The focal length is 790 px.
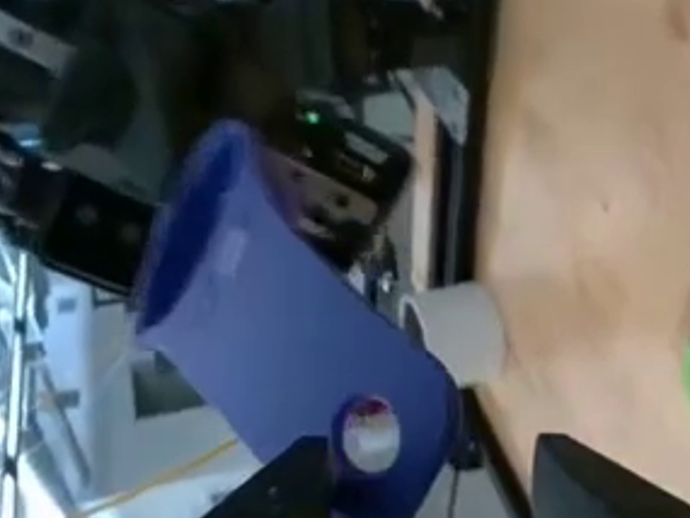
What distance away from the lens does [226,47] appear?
284mm

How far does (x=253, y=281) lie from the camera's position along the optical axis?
0.157 meters

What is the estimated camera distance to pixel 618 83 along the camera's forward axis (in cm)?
46.1

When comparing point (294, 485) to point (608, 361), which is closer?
point (294, 485)

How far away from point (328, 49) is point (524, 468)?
0.413 m

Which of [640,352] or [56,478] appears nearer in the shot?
[640,352]

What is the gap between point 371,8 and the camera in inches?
24.57

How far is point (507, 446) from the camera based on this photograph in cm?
75.5

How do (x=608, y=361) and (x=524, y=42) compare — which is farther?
(x=524, y=42)

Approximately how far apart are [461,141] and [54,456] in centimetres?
472.4

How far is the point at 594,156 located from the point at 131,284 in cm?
31.4

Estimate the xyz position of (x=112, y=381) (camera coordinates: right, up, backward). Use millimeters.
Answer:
(-1484, -788, -5029)

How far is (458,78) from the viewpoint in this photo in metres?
0.649

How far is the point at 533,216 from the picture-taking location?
2.004 ft

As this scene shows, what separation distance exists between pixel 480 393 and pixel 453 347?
13.2 cm

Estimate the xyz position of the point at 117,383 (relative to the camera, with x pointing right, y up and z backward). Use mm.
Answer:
(-1453, -804, -5026)

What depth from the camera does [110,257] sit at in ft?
1.039

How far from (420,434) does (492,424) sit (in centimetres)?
70.8

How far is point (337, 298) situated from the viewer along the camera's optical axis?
137 millimetres

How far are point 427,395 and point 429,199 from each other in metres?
0.696

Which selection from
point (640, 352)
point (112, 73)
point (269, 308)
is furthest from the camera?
point (640, 352)

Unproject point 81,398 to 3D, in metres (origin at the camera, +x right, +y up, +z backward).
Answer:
(-1.656, -0.881, -4.936)

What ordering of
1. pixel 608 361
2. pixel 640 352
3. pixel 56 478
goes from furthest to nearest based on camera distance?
1. pixel 56 478
2. pixel 608 361
3. pixel 640 352
